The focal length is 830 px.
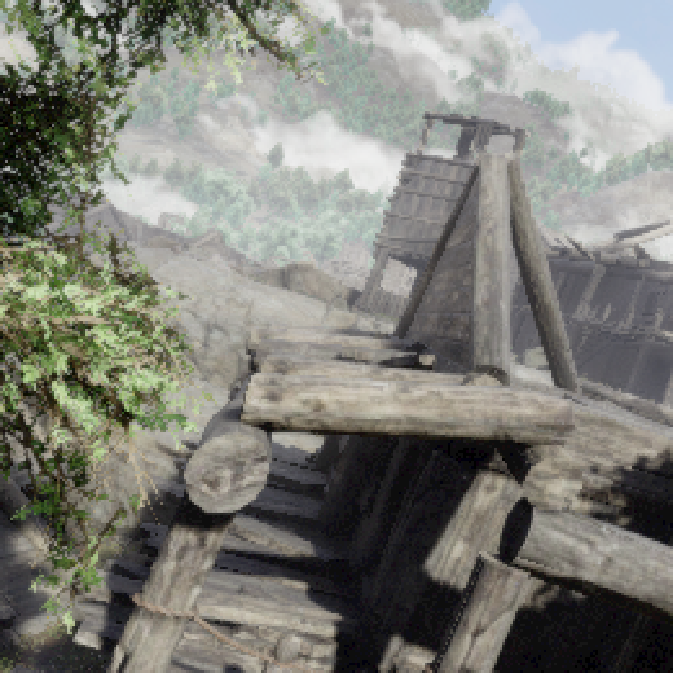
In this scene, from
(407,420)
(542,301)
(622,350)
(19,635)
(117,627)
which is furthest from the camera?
(622,350)

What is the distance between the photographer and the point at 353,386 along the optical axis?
6235 millimetres

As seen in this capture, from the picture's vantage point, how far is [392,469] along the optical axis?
11226mm

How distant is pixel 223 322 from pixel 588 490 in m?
20.8

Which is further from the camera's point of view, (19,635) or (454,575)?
(19,635)

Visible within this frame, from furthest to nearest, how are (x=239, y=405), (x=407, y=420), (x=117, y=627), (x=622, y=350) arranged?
(x=622, y=350), (x=117, y=627), (x=239, y=405), (x=407, y=420)

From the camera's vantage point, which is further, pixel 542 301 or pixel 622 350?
pixel 622 350

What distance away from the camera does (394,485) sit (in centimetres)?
1037

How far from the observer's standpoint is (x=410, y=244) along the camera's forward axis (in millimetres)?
34147

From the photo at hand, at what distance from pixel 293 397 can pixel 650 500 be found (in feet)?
14.0

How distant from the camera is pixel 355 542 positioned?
456 inches

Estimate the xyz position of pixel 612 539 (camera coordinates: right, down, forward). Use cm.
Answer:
(212, 156, 607)

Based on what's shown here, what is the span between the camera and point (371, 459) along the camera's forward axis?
12515mm

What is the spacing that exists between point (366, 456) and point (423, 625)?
14.8 feet

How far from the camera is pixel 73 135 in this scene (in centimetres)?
502

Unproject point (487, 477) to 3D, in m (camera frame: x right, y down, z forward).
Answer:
(1.56, 1.46, 8.26)

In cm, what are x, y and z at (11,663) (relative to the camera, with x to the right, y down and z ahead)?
(-468, 475, 1163)

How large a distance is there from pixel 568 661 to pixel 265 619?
324 cm

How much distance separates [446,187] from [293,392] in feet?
93.7

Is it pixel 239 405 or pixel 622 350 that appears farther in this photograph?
pixel 622 350

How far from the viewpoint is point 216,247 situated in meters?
55.9

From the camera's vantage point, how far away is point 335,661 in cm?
796

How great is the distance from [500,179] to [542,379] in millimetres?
13530
